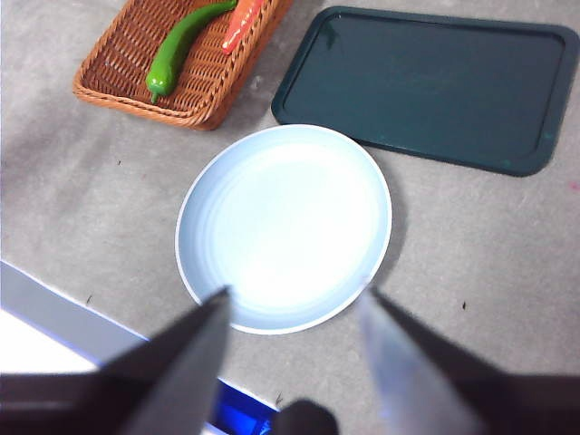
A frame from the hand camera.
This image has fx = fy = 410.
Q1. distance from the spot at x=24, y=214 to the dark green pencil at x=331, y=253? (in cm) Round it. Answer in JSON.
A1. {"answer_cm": null}

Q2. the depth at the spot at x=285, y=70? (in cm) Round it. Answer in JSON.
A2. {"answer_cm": 46}

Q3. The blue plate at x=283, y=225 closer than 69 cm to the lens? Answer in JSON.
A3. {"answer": true}

